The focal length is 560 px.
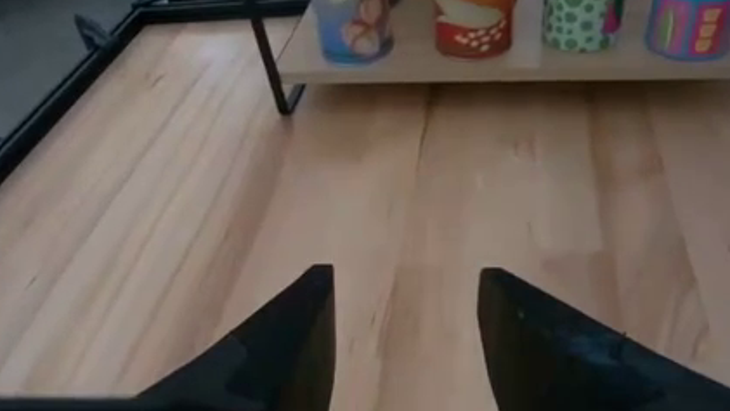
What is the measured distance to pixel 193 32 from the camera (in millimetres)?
709

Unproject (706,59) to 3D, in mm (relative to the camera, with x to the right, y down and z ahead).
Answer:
(264, -113, 429)

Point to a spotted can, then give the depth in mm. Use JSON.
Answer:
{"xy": [583, 2], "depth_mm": 435}

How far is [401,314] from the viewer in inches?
14.28

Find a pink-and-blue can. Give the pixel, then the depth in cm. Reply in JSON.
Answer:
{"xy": [704, 4], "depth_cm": 40.0}

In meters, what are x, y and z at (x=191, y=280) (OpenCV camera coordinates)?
(-0.126, 0.054, 0.410)

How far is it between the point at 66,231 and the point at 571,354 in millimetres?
488

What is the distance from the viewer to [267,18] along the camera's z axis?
0.706 meters

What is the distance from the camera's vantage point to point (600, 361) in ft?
0.227

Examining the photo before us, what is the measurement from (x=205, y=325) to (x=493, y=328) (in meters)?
0.317

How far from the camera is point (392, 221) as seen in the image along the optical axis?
1.389 feet

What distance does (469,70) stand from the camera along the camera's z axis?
1.545ft

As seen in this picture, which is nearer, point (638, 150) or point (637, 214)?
point (637, 214)

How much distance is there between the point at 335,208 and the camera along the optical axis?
0.442 metres

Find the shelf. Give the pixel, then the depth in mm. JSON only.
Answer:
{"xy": [519, 58], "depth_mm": 470}

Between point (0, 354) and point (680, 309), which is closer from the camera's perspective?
point (680, 309)

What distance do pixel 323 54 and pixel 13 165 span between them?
1.074 feet

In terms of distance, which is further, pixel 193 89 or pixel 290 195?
pixel 193 89

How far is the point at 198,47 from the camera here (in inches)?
26.59

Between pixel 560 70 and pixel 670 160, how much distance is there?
109mm
